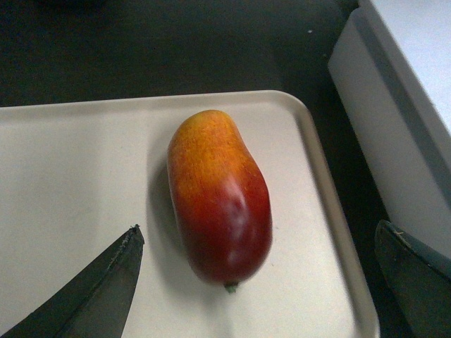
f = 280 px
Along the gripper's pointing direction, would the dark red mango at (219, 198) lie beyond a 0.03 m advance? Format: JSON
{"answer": true}
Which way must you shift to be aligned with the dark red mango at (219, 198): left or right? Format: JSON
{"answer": "left"}
